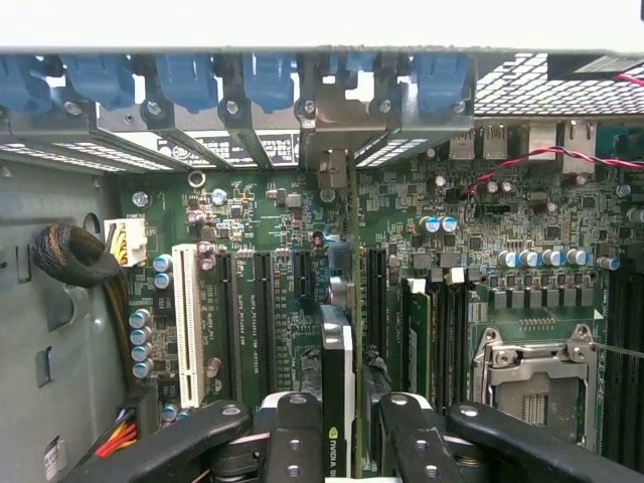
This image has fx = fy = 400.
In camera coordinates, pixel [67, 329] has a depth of 172mm.
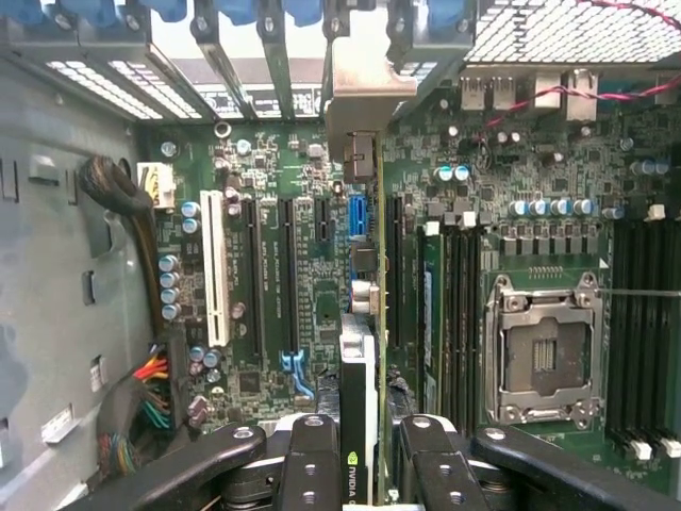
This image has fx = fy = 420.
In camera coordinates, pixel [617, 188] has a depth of 254mm.
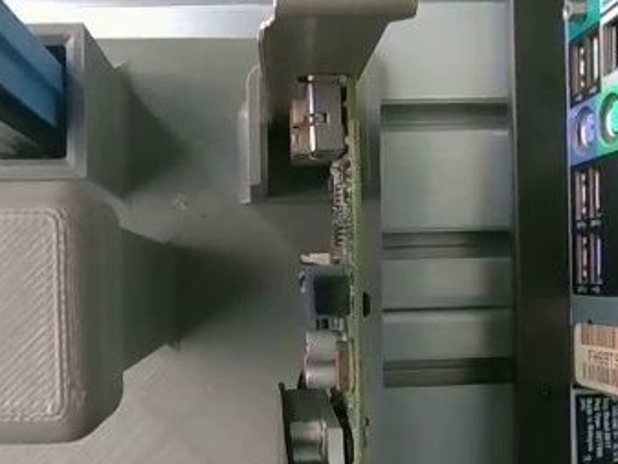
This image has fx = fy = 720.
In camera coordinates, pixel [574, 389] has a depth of 210mm.
